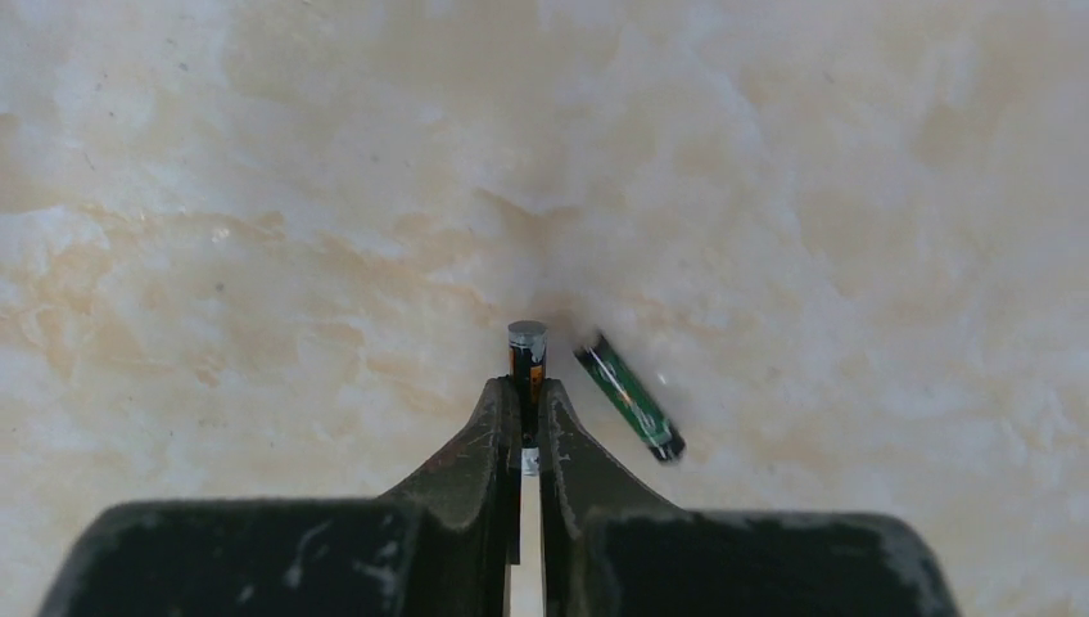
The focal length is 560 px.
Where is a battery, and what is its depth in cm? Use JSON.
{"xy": [614, 378], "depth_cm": 15.1}
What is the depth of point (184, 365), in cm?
16.3
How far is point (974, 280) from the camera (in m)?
0.148
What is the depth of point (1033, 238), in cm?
14.5
